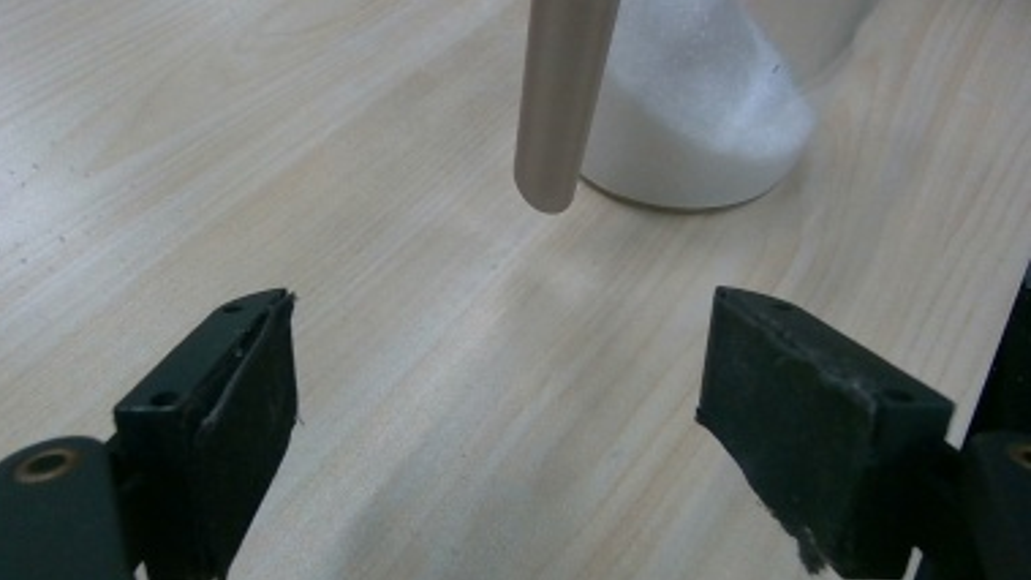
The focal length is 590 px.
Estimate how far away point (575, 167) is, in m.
0.137
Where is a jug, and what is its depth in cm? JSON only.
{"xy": [689, 47], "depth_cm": 13.9}
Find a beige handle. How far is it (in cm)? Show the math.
Position in the image: (588, 1)
Opposite edges: (526, 65), (600, 85)
Apparent size = √((600 − 526)² + (85 − 65)²) = 77 px
True size ≈ 1.5 cm
Distance from the camera = focal length × true size / apparent size = 590 × 1.5 / 77 = 11.5 cm
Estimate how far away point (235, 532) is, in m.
0.075
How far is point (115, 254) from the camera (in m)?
0.173
